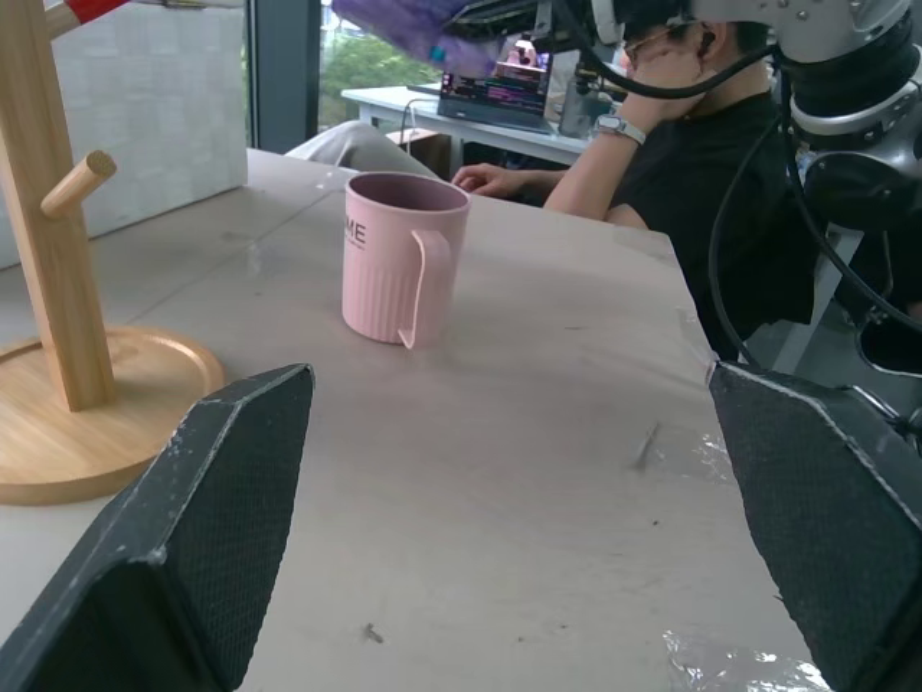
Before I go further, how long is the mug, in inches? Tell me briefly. Approximately 4.4 inches.
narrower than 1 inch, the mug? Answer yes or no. no
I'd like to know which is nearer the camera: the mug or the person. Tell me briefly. The mug, I think.
